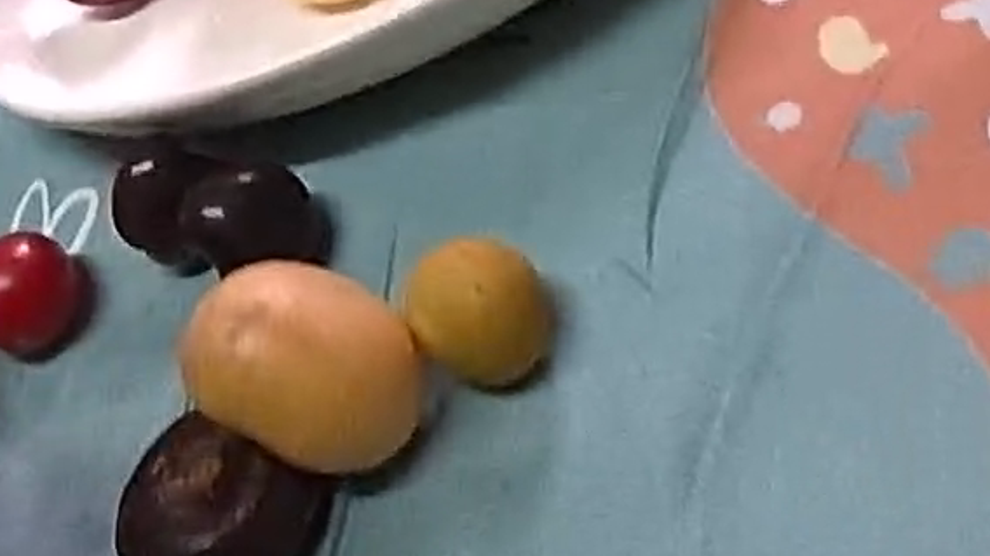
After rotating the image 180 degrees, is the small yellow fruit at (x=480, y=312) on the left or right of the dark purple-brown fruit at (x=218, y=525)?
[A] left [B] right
A
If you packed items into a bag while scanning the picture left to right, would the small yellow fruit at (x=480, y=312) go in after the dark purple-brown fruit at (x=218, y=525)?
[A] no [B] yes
B
